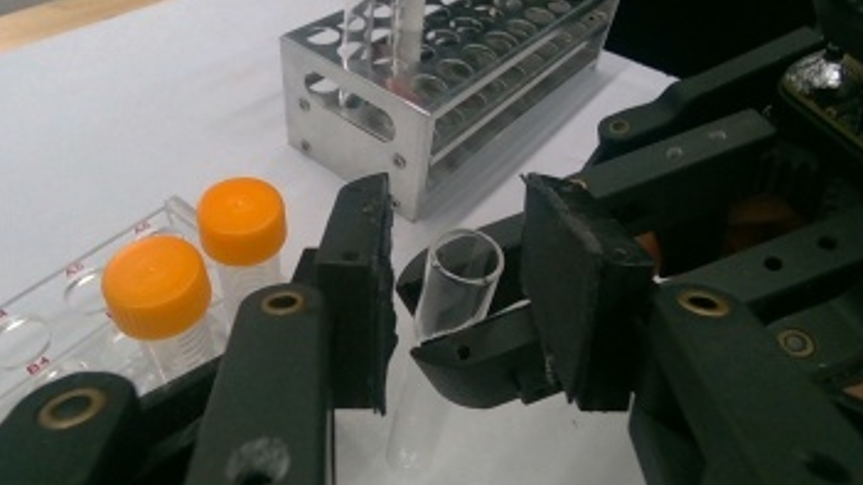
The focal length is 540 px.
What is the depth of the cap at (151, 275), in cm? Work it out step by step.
Physical size ≈ 2.2 cm
Edges: (139, 243), (175, 334)
Apparent size = √((175 − 139)² + (334 − 243)²) = 98 px
Depth = focal length × physical size ÷ apparent size = 540 × 2.2 ÷ 98 = 12.1 cm
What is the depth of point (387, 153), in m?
0.281
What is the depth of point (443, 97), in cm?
25.8
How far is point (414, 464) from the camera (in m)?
0.202
